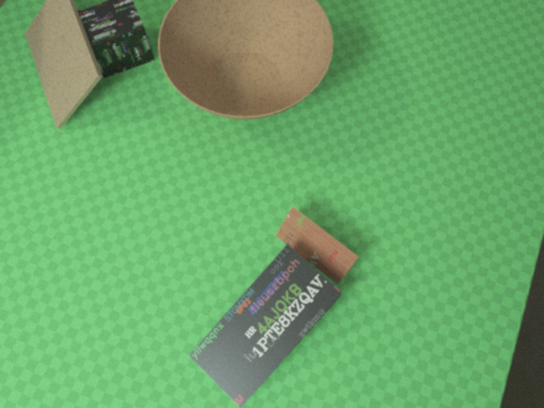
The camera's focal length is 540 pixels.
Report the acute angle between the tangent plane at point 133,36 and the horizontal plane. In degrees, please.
90

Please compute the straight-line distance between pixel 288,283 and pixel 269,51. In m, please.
0.346

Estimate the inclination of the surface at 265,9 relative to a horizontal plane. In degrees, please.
55

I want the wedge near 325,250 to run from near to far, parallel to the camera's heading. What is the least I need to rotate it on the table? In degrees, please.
51

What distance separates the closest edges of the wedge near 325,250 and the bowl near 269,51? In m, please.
0.114

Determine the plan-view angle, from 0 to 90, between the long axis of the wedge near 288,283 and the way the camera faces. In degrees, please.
42

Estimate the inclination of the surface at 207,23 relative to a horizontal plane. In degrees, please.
55

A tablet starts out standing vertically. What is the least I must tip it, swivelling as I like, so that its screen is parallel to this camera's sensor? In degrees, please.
70

